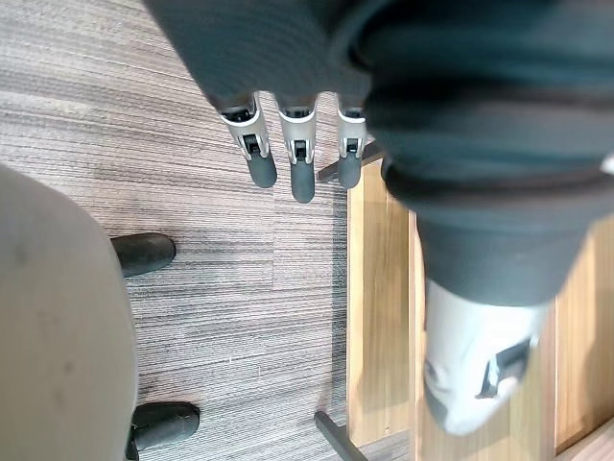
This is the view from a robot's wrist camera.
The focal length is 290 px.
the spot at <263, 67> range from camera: 0.07 metres
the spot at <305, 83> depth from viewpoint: 0.07 metres
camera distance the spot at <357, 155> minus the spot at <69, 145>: -0.27 metres
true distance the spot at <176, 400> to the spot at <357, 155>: 0.53 metres
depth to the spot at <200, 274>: 0.51 metres
